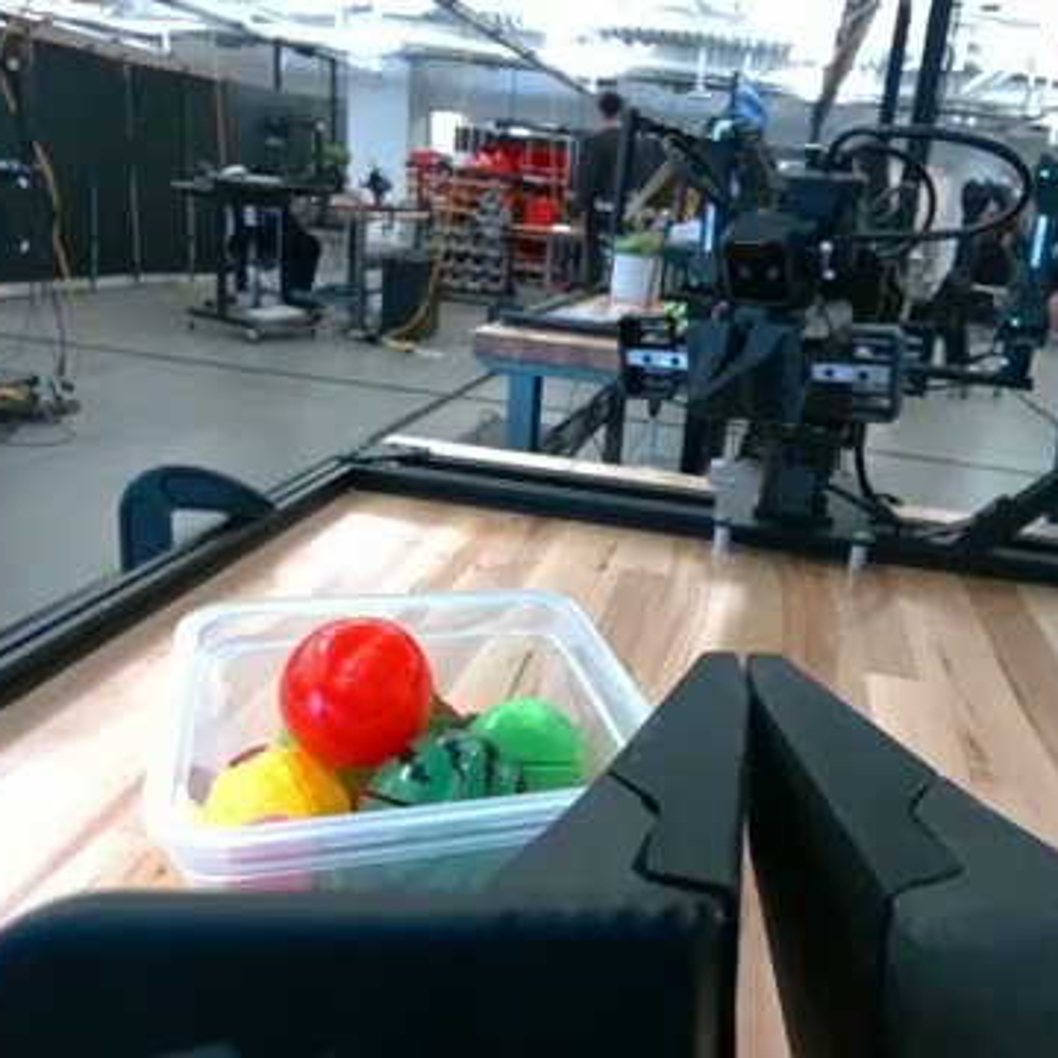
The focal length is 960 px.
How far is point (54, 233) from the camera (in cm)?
434.2
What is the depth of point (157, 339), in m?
4.972
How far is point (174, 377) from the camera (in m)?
4.448
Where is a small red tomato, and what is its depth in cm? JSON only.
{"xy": [360, 680], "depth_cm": 33.2}
